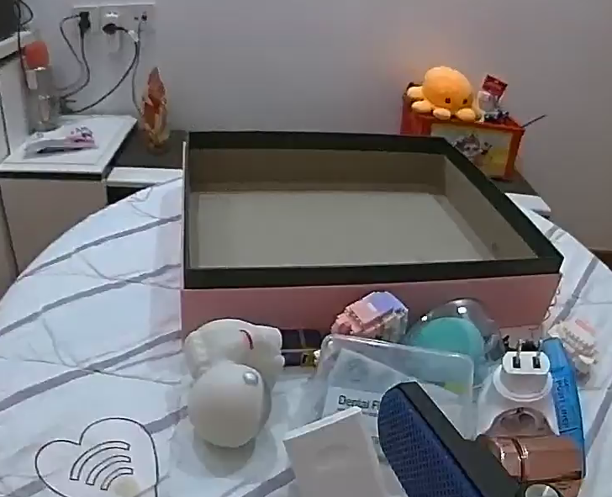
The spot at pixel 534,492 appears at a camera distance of 8 cm.
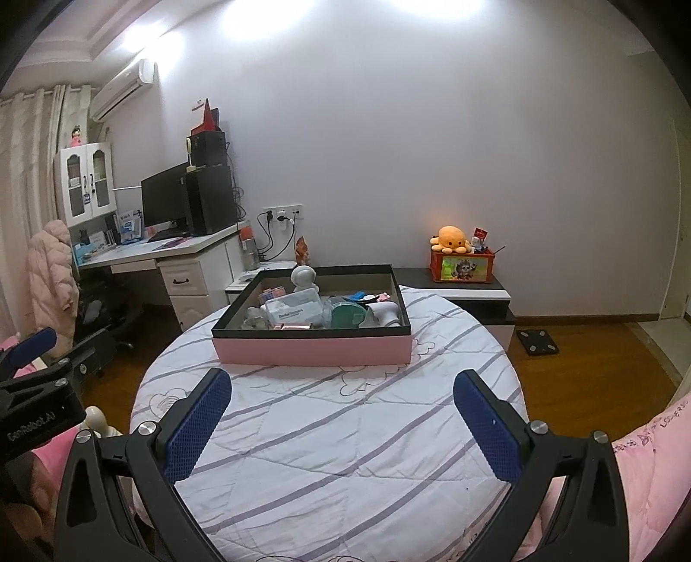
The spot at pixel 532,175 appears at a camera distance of 113 cm.
